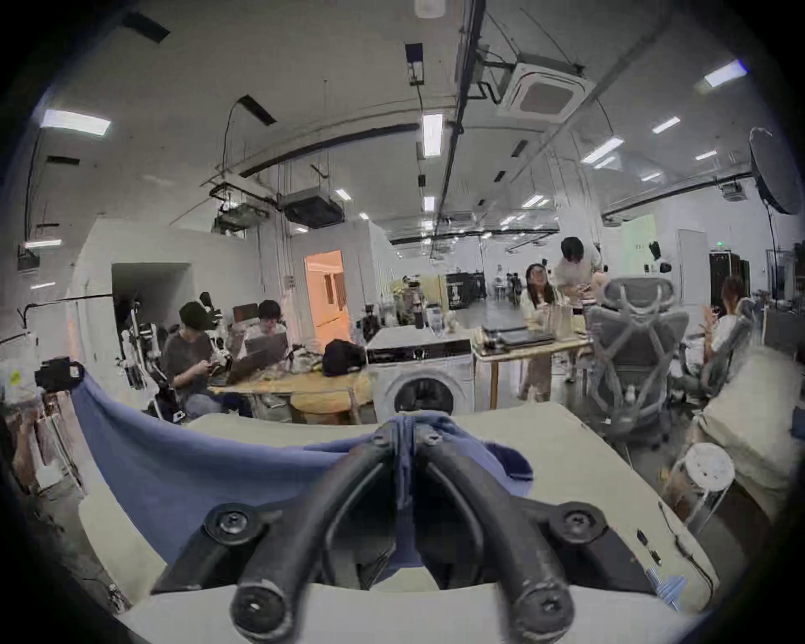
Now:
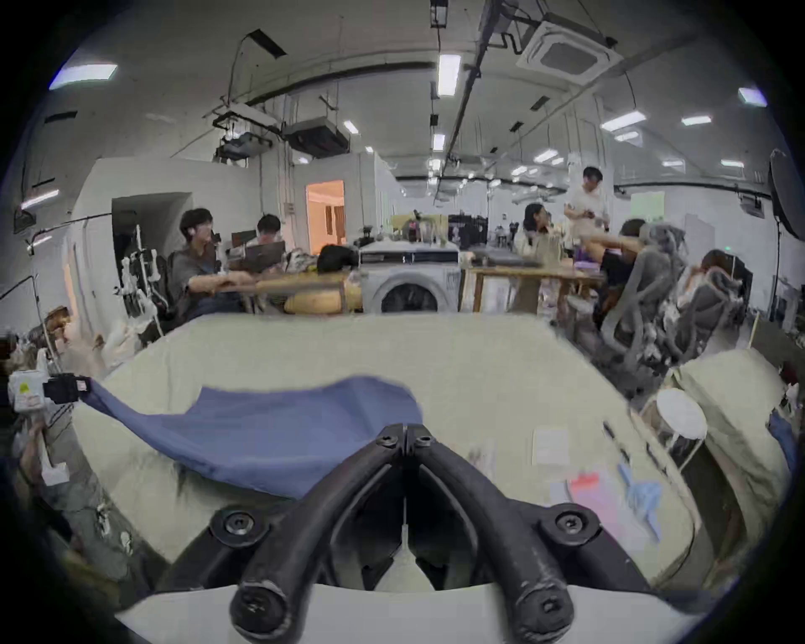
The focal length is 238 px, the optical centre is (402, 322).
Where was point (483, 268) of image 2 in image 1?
[497, 354]
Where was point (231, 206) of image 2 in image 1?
[231, 278]
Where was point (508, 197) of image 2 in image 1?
[501, 247]
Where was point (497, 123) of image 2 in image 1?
[482, 175]
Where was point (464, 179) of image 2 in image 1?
[456, 235]
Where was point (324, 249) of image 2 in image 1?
[329, 345]
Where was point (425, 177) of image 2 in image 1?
[419, 239]
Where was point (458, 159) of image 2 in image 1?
[450, 218]
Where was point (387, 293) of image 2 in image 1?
[399, 390]
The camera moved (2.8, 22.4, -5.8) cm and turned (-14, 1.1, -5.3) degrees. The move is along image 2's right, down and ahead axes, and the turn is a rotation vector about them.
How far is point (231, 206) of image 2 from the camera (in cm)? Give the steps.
Same point in image 1: (231, 278)
Lens distortion: too large to triangulate
Depth by eye ≈ 421.9 cm
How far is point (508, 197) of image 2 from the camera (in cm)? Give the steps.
Same point in image 1: (501, 247)
Lens distortion: too large to triangulate
Depth by eye ≈ 710.5 cm
